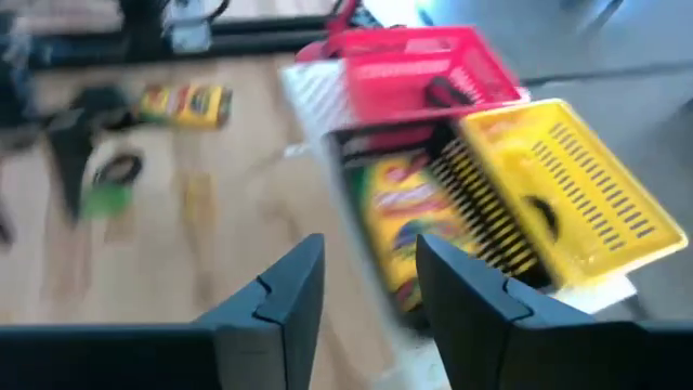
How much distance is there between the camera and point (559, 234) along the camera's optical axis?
305mm

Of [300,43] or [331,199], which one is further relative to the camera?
[300,43]

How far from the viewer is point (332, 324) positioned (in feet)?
1.221

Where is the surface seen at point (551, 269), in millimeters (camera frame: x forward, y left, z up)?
(231, -137, -50)

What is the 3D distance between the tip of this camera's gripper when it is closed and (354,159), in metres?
0.170

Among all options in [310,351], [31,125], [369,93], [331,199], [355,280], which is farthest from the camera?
[331,199]

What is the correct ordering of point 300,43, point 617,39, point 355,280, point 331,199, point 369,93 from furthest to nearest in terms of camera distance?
point 617,39
point 300,43
point 331,199
point 355,280
point 369,93

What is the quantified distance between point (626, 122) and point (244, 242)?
226.3 cm

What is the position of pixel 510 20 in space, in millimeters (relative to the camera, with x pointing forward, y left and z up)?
(2320, -1099, 1155)

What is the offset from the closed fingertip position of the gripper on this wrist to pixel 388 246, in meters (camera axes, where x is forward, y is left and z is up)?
(0.135, -0.019, -0.018)

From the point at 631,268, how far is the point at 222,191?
0.402 m

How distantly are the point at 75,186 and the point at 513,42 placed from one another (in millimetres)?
2470

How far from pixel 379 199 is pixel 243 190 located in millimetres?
231

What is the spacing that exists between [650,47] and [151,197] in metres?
3.210

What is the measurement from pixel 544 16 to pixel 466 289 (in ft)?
9.746

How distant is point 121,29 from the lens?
505 millimetres

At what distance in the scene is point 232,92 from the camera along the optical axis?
0.520 metres

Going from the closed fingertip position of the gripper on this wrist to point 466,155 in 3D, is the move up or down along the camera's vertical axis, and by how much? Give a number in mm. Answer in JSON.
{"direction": "up", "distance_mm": 49}

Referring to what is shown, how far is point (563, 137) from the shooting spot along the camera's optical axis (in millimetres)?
314

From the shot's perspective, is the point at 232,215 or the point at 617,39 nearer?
the point at 232,215

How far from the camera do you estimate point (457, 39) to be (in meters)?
0.356

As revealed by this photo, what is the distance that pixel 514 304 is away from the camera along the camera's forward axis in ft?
0.206

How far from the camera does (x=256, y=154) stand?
469mm

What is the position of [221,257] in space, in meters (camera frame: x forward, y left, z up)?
(0.389, 0.136, -0.070)

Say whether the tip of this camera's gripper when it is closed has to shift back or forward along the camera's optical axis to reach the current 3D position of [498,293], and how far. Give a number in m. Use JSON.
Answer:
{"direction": "back", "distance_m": 0.042}

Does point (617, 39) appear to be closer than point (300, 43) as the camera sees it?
No

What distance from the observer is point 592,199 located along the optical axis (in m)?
0.297
